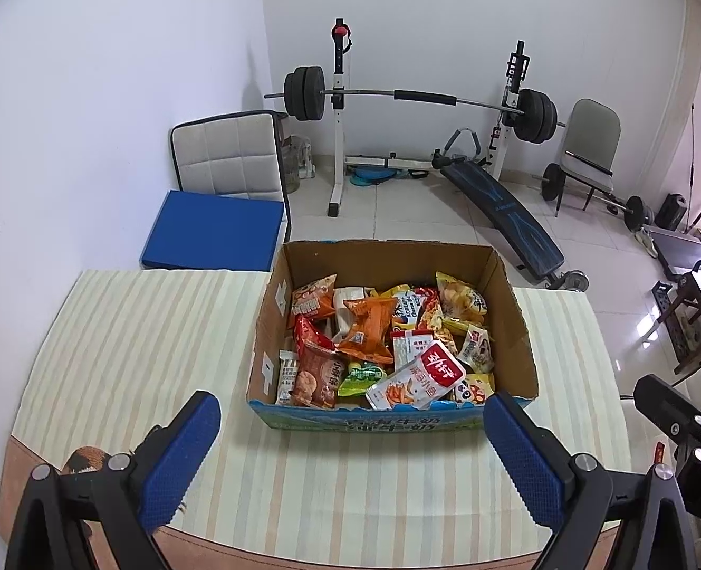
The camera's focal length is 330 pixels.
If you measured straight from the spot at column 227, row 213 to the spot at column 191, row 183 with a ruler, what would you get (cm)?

around 26.3 centimeters

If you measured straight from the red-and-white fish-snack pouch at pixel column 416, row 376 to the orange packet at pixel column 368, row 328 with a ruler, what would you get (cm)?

around 9.6 centimeters

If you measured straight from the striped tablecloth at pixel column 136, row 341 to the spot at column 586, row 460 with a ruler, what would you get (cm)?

around 67.7 centimeters

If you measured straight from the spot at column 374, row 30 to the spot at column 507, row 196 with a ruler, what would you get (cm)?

around 140.4 centimeters

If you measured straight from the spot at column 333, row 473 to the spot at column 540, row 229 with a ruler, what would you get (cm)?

around 185.8 centimeters

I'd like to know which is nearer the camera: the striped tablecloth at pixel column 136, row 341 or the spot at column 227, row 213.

the striped tablecloth at pixel column 136, row 341

